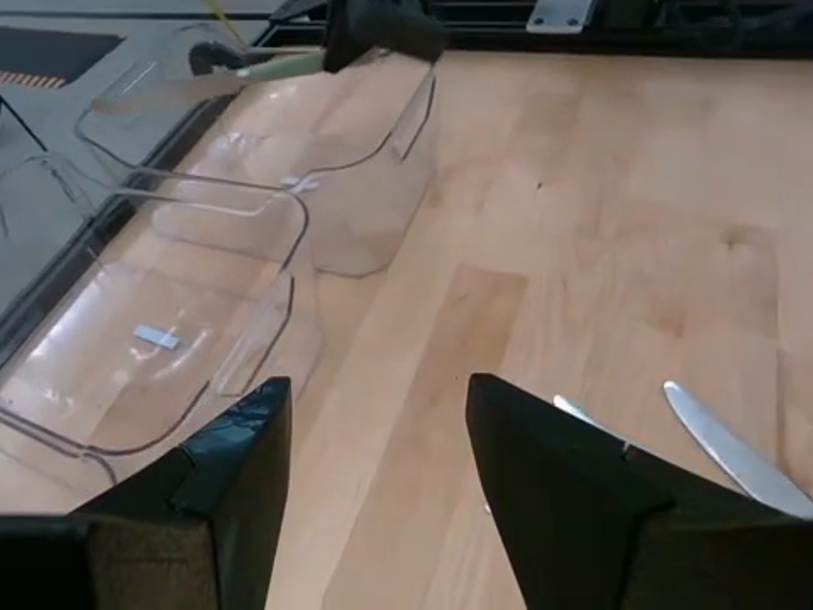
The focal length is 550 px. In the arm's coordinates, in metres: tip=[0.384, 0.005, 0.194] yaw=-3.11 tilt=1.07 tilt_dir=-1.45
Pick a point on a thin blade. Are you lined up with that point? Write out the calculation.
Thin blade: pixel (764, 482)
Spot straight below the gripper: below the picture
Gap right in the picture ≈ 0.174 m
Gap up in the picture ≈ 0.052 m
Picture right, in the arm's axes = (cos(yaw), sin(yaw)) = (cos(-3.11), sin(-3.11)) = (-1.000, -0.032)
Picture up, in the arm's axes = (-sin(yaw), cos(yaw)) = (0.032, -1.000)
Move = gap right * picture right + gap up * picture up = 0.174 * (-1.000, -0.032) + 0.052 * (0.032, -1.000) = (-0.172, -0.058) m
New position = tip + move = (0.384, 0.005) + (-0.172, -0.058) = (0.212, -0.053) m
Distance to move = sqrt((-0.172)^2 + (-0.058)^2) = 0.182 m
Lined up (within 0.02 m)? 0.182 >= 0.02, so no
